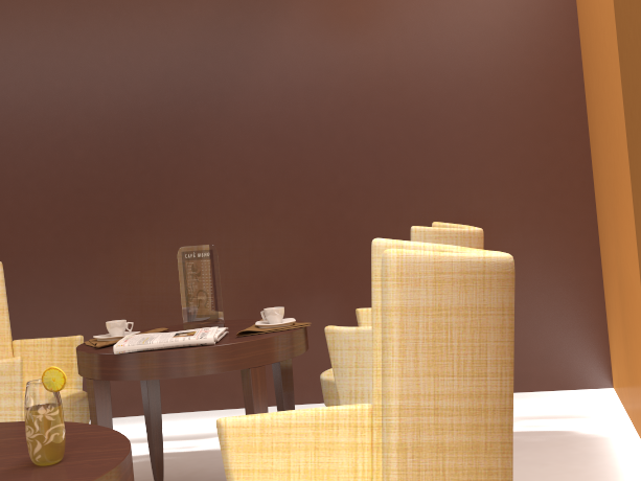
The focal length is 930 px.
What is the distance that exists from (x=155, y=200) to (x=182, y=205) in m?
0.15

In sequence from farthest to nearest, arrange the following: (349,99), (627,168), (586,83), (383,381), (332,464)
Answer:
1. (349,99)
2. (586,83)
3. (627,168)
4. (332,464)
5. (383,381)

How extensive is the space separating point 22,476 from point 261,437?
1.69ft

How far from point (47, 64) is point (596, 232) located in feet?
9.98

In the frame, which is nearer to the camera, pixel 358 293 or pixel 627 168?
pixel 627 168

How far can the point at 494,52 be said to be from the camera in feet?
15.5

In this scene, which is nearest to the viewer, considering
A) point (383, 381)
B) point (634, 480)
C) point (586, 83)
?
point (383, 381)

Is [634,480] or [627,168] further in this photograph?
[634,480]

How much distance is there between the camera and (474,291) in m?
1.34

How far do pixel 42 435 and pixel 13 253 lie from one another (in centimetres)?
364

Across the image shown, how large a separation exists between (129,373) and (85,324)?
2018 mm

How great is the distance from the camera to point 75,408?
11.6ft

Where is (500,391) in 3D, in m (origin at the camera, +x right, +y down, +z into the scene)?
(0.27, 0.23, 1.43)

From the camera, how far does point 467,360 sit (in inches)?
52.6

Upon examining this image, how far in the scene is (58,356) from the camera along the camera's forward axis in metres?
3.92

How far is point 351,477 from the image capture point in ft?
6.29

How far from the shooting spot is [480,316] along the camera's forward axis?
135cm

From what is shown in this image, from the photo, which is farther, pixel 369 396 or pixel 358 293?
pixel 358 293

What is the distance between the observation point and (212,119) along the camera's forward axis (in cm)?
498

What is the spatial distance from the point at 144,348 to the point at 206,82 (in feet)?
7.27

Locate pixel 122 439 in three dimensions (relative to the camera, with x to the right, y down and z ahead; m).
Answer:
(-0.38, 0.38, 1.80)

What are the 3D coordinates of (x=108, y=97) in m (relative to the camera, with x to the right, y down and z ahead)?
(-1.16, -0.78, 5.02)

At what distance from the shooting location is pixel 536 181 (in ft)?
15.5
